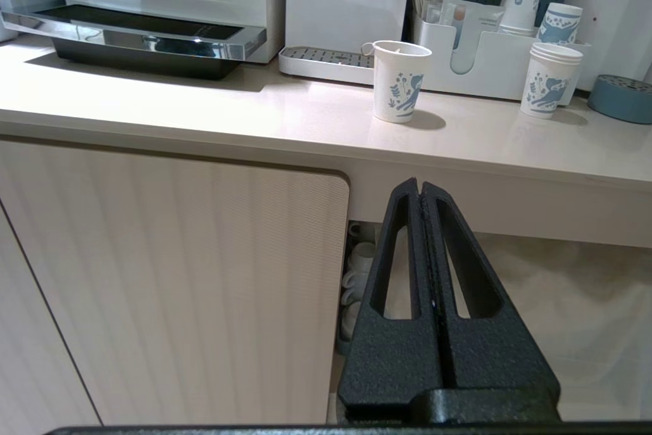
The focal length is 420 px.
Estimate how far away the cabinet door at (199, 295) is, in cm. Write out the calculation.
Actual span ≈ 40.2 cm
Opposite edges: (37, 279), (334, 310)
Span in the image = √((334 - 37)² + (310 - 279)²) = 299 px
Distance from the camera = focal length × actual span / span in the image = 420 × 40.2 / 299 = 56.5 cm
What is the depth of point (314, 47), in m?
0.707
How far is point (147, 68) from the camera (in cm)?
57.7
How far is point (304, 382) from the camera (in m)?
0.698
